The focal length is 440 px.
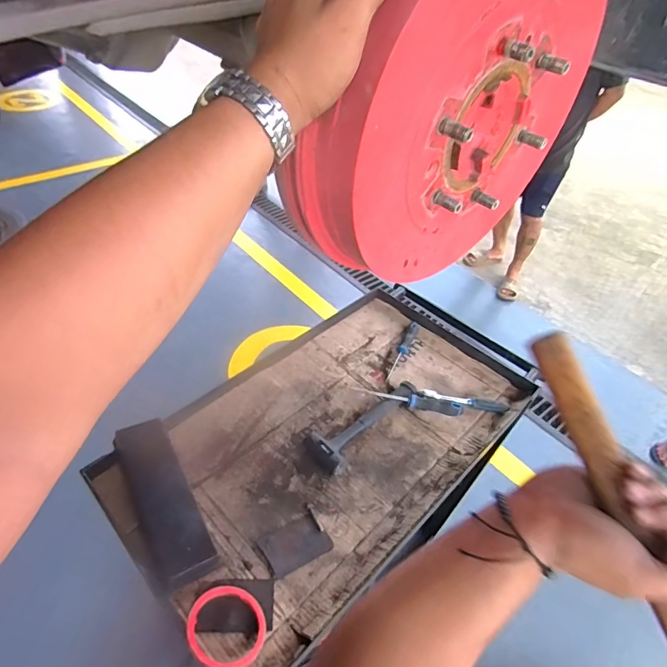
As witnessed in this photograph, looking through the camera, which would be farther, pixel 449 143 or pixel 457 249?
pixel 457 249

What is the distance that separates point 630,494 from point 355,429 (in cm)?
57.0

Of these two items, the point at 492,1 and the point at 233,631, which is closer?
the point at 492,1

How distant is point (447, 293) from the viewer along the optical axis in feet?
9.437

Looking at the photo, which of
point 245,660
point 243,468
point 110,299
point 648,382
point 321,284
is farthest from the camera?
point 321,284

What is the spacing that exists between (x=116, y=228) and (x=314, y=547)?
657mm

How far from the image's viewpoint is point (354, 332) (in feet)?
3.596

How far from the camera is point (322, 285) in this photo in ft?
8.892

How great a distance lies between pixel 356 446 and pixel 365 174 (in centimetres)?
63.8

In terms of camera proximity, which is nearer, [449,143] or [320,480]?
[449,143]

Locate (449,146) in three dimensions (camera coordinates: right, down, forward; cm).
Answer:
(9.8, -16.0, 39.4)

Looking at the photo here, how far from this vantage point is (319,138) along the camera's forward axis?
1.150 feet

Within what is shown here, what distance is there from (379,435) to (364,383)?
13.5 centimetres

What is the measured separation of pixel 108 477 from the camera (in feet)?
2.501

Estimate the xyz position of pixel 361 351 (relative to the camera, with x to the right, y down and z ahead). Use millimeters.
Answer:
(63, 45, 1057)

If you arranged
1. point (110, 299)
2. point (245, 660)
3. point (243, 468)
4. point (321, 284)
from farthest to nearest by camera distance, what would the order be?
point (321, 284)
point (243, 468)
point (245, 660)
point (110, 299)

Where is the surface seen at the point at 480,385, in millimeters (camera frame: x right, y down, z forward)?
(329, 119, 1024)

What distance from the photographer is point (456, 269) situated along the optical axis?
2.835 m

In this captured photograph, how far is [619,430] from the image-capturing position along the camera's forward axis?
2016 mm

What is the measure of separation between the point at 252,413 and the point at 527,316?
2.078 metres

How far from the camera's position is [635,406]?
2084mm

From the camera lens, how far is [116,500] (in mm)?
745

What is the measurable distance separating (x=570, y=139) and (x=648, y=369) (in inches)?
44.89
